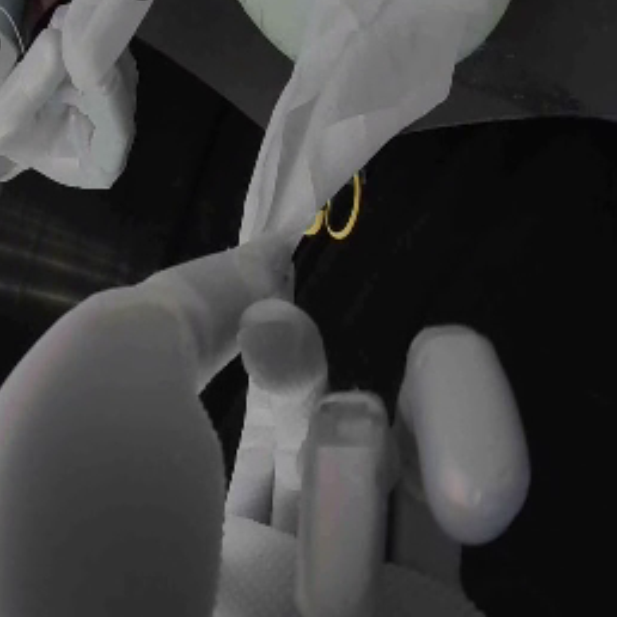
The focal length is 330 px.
1. Estimate how far from the lens point (151,180) is.
Approximately 106.2 cm
2. Depth ordering question: point (142,235) in front of point (156,70) relative to the camera? Answer yes or no.
No
3. Checking: how far is point (118,245) from my camera right now?
Approximately 106.2 cm
4. Report the depth value at point (15,295).
Approximately 87.8 cm
5. Find the depth of point (72,233).
Approximately 95.6 cm
6. What is the distance between the camera and point (51,295)?
Approximately 95.8 cm
